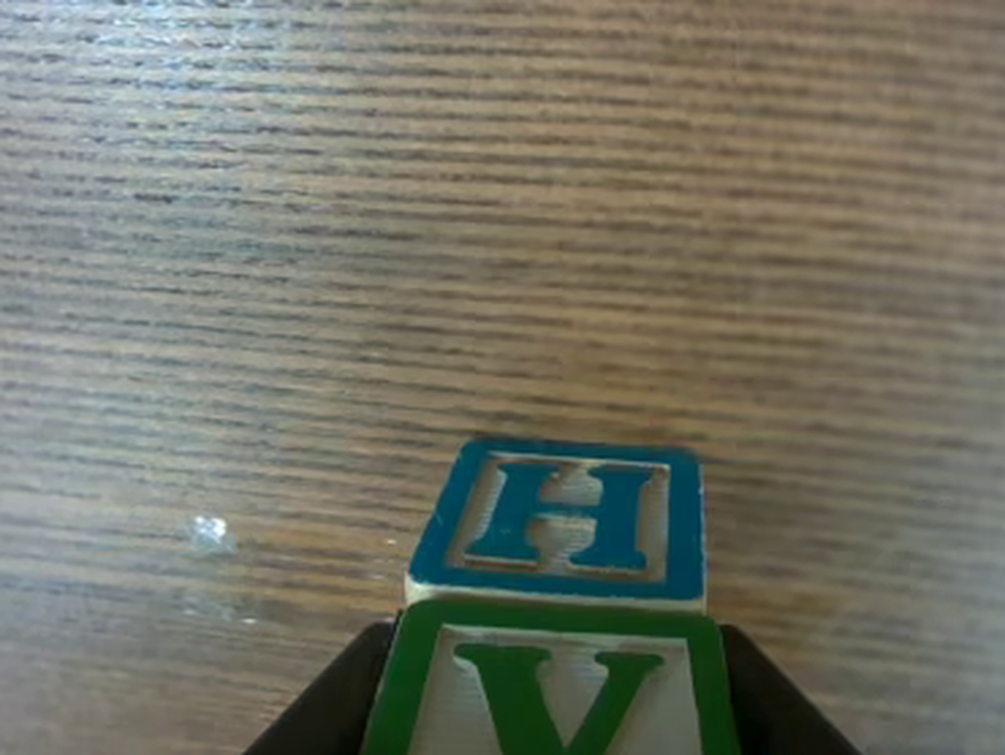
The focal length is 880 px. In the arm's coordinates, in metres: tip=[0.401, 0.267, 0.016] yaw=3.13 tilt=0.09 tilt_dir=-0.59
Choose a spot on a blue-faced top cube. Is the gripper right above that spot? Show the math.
Blue-faced top cube: at (566, 522)
Spot straight below the gripper: (568, 533)
Error right in the picture ~ 0.001 m
Error up in the picture ~ 0.015 m
Picture right, in the arm's axes = (cos(yaw), sin(yaw)) = (cos(3.13), sin(3.13)) = (-1.000, 0.012)
Picture up, in the arm's axes = (-sin(yaw), cos(yaw)) = (-0.012, -1.000)
Move = error right * picture right + error up * picture up = 0.001 * (-1.000, 0.012) + 0.015 * (-0.012, -1.000) = (-0.001, -0.015) m
New position = tip + move = (0.401, 0.267) + (-0.001, -0.015) = (0.400, 0.252) m
Distance to move = sqrt((-0.001)**2 + (-0.015)**2) = 0.015 m
Lined up (within 0.02 m)? 0.015 < 0.02, so yes
